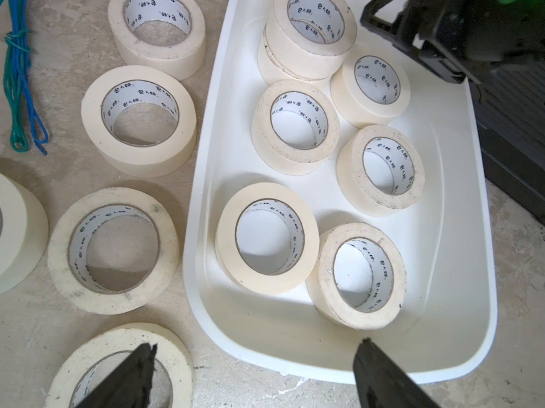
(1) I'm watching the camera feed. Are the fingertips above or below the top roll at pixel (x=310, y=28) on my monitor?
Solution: Below.
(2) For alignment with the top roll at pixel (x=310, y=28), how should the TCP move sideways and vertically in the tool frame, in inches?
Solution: Right by 3.0 inches, up by 6.1 inches.
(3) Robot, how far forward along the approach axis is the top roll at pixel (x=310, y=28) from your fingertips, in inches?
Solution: 15.0 inches.
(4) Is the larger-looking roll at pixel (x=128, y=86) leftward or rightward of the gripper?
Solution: Left.
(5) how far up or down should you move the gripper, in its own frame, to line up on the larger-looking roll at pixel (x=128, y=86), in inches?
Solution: Up by 3.3 inches.
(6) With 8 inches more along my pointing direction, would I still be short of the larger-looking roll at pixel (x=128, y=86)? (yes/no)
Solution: Yes.
